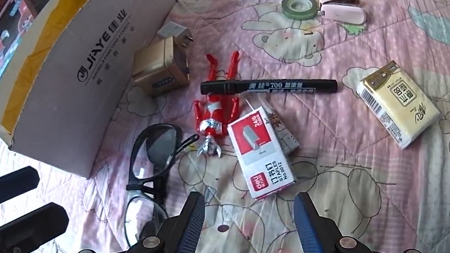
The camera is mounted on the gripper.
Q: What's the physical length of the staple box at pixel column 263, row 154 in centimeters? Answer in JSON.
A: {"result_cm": 7.1}
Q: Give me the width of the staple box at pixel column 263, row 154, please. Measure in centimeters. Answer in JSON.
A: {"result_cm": 3.8}
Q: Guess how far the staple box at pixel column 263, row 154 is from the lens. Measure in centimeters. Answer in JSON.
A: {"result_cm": 19.0}
